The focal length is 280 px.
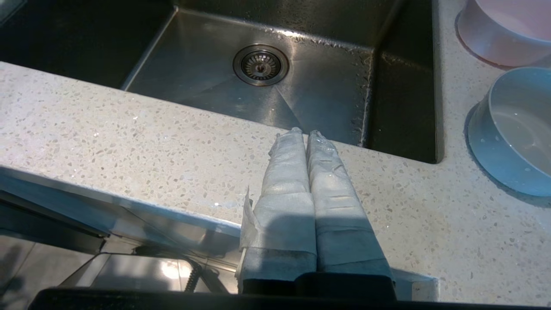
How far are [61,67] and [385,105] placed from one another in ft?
1.678

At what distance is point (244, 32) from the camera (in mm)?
636

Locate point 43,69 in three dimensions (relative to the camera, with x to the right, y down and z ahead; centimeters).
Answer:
(-32.2, -12.1, 38.1)

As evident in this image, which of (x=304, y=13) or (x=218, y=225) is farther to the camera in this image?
(x=304, y=13)

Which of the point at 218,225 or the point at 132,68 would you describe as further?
the point at 132,68

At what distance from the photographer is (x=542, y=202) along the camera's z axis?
9.51 inches

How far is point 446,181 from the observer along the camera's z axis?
0.246 m

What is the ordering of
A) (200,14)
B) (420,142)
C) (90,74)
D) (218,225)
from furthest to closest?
(200,14), (90,74), (420,142), (218,225)

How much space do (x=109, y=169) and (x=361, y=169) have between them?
0.709ft

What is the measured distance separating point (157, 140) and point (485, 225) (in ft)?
0.953

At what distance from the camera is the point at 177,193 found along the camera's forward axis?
0.223 meters

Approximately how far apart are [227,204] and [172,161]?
0.062 meters

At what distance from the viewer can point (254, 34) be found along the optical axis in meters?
0.635

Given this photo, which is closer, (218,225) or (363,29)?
(218,225)

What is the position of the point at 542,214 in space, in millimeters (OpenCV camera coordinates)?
(233, 51, 236)

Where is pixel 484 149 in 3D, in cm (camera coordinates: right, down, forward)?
(18.8, -0.6, 24.5)

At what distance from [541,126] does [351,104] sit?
1.035ft

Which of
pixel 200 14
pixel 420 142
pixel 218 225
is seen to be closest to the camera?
pixel 218 225

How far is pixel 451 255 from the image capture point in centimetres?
21.6

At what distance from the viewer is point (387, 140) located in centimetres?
41.5

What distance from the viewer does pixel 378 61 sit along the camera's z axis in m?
0.589

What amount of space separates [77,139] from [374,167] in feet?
0.866

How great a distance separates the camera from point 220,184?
0.752 ft
